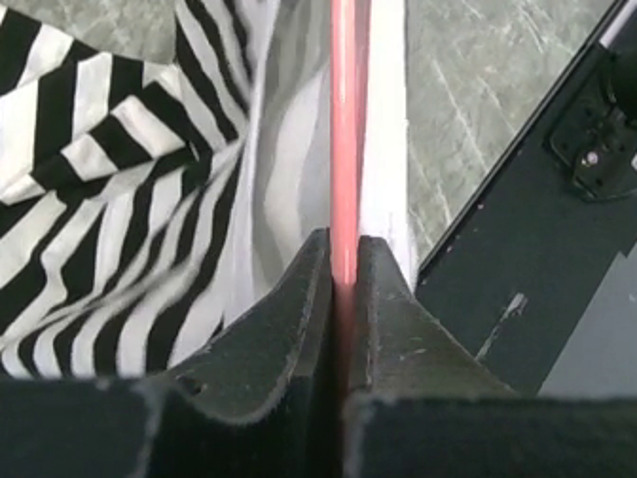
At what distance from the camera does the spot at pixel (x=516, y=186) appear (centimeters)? Around 54.2 cm
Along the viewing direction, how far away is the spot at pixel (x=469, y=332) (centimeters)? Around 51.0 cm
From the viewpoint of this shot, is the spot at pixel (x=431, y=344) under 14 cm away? Yes
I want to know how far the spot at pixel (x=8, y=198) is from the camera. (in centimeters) Around 40.9 cm
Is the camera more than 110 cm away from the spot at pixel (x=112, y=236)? No
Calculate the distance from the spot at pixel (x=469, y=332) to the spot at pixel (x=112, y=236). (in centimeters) Around 24.2 cm
